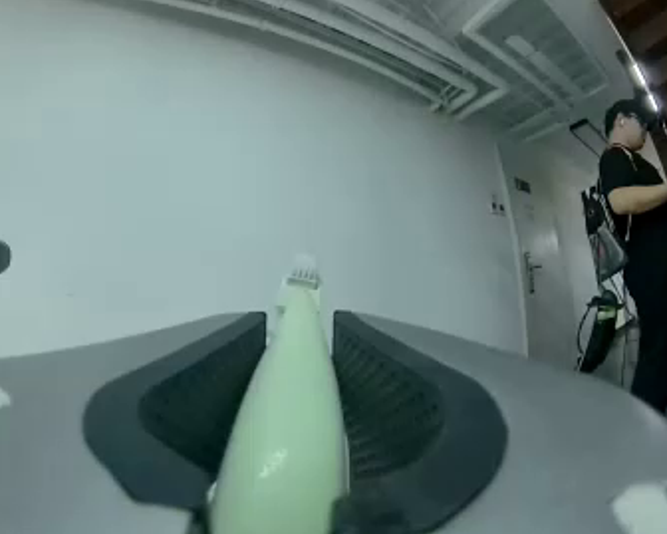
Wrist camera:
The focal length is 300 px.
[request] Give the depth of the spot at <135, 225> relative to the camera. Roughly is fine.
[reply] Around 101 cm
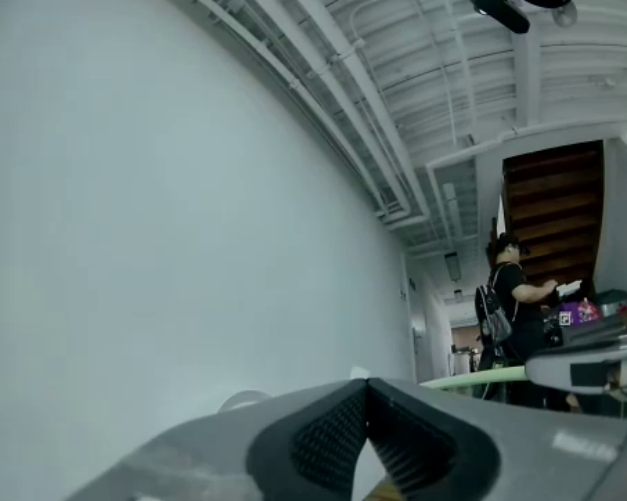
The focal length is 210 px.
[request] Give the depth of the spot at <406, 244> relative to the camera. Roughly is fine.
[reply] Around 287 cm
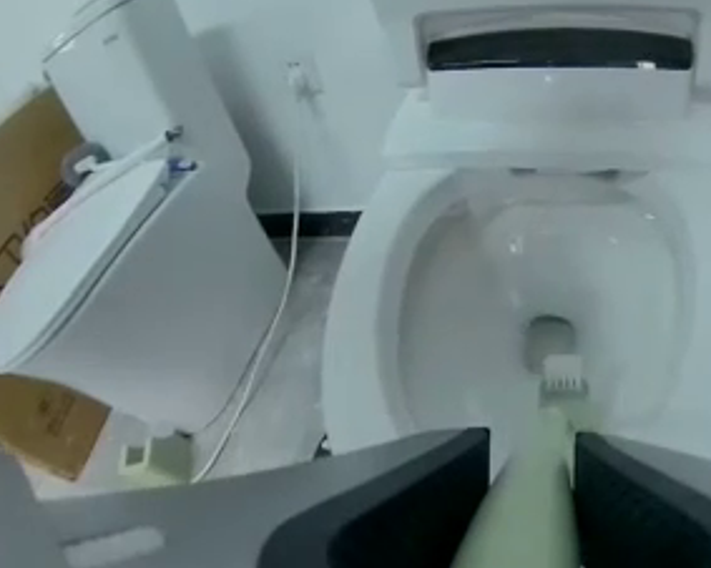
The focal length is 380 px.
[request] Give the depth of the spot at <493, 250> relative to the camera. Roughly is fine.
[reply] Around 48 cm
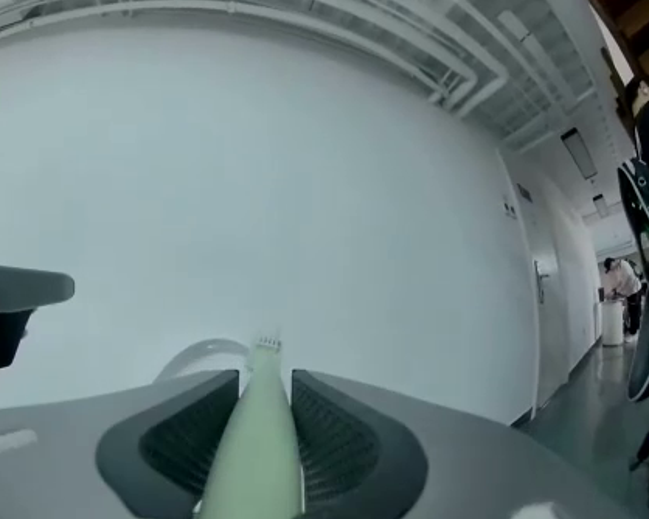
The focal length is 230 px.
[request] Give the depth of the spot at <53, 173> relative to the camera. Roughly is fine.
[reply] Around 40 cm
